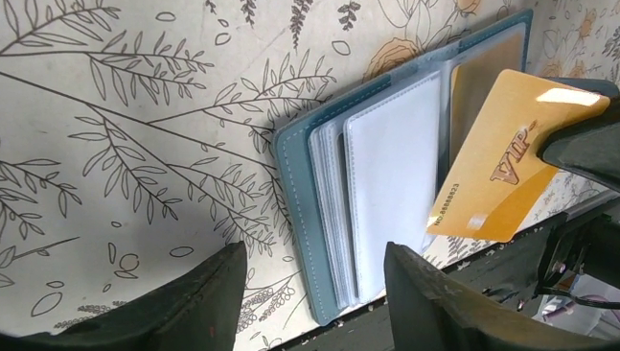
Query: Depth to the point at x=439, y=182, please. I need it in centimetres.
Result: 19.7 cm
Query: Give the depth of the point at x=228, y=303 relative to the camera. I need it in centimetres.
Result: 11.7 cm
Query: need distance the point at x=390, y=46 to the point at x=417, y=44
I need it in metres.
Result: 0.017 m
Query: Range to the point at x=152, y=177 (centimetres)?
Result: 12.3 cm
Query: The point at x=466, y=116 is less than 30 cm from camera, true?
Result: yes
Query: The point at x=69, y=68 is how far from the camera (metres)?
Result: 0.102 m
